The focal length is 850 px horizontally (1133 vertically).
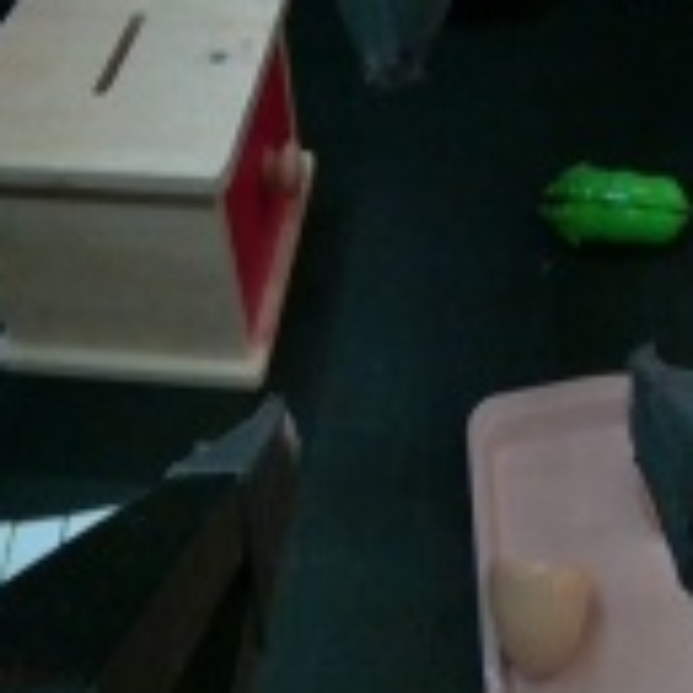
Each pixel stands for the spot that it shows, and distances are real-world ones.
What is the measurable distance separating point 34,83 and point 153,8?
72mm

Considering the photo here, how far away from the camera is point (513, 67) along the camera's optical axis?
0.613 meters

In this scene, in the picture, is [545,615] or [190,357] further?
[190,357]

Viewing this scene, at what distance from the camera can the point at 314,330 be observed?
0.492m

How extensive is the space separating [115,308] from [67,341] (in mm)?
41

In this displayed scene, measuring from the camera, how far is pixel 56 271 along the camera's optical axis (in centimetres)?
45.6

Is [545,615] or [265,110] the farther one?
[265,110]

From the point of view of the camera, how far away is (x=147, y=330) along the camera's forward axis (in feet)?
1.546

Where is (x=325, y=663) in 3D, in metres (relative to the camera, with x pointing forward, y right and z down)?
(0.383, -0.009, 0.105)

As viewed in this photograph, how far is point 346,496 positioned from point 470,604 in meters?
0.077

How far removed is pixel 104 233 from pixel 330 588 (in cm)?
17.2

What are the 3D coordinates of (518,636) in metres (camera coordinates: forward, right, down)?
(0.345, 0.071, 0.089)

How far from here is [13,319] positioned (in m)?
0.486

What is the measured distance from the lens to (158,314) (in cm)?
46.2

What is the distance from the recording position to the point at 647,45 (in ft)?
2.001

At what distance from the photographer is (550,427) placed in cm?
42.6

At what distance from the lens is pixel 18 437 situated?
47.4 centimetres

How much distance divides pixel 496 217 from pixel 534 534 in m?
0.182

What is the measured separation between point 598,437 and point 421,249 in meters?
0.149

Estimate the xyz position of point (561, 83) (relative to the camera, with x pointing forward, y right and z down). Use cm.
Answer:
(59.6, 15.7, -14.5)
